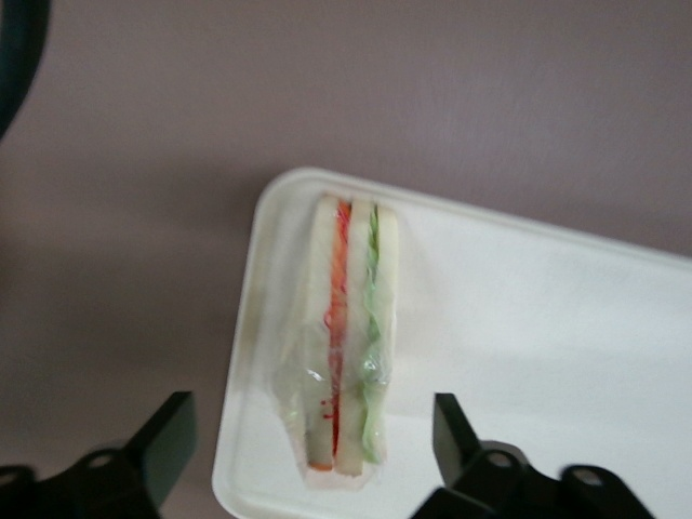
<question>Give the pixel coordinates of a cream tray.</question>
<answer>(542, 357)</answer>
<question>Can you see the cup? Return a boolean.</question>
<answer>false</answer>
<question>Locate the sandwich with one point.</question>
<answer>(346, 342)</answer>
